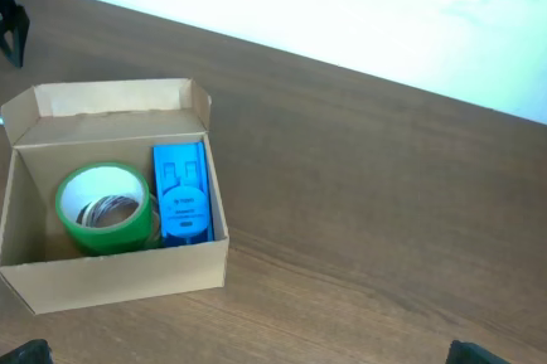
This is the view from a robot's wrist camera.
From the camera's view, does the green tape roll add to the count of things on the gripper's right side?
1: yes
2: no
2

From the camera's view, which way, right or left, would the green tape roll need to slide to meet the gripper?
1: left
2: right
2

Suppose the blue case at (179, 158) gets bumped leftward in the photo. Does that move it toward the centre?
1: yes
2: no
2

